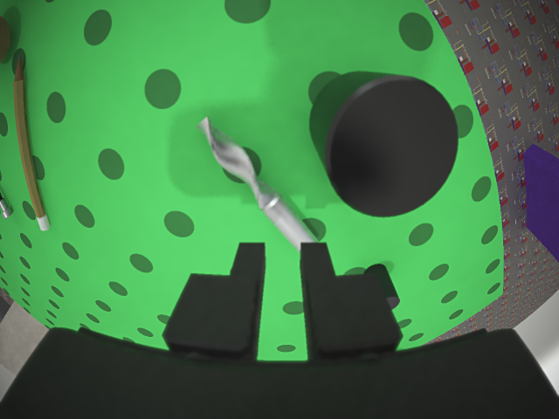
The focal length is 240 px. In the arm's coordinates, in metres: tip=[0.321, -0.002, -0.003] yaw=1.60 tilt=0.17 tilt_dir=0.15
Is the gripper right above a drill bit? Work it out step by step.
Drill bit: pixel (262, 191)
Going straight down, the gripper lands at: (281, 220)
Gap right in the picture ~ -0.009 m
Gap up in the picture ~ 0.014 m
Picture right, in the arm's axes = (cos(yaw), sin(yaw)) = (cos(1.60), sin(1.60)) = (-0.029, 1.000)
Picture up, in the arm's axes = (-sin(yaw), cos(yaw)) = (-1.000, -0.029)
Move = gap right * picture right + gap up * picture up = -0.009 * (-0.029, 1.000) + 0.014 * (-1.000, -0.029) = (-0.014, -0.009) m
Goal = tip + move = (0.321, -0.002) + (-0.014, -0.009) = (0.307, -0.011) m
Length of the move = sqrt((-0.014)**2 + (-0.009)**2) = 0.017 m
Lined up (within 0.02 m)? 0.017 < 0.02, so yes
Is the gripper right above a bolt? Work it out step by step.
Bolt: pixel (5, 208)
Going straight down, the gripper lands at: (281, 220)
Gap right in the picture ~ -0.243 m
Gap up in the picture ~ 0.008 m
Picture right, in the arm's axes = (cos(yaw), sin(yaw)) = (cos(1.60), sin(1.60)) = (-0.029, 1.000)
Picture up, in the arm's axes = (-sin(yaw), cos(yaw)) = (-1.000, -0.029)
Move = gap right * picture right + gap up * picture up = -0.243 * (-0.029, 1.000) + 0.008 * (-1.000, -0.029) = (-0.001, -0.243) m
Goal = tip + move = (0.321, -0.002) + (-0.001, -0.243) = (0.320, -0.245) m
Length of the move = sqrt((-0.001)**2 + (-0.243)**2) = 0.243 m
Lined up (within 0.02 m)? 0.243 >= 0.02, so no
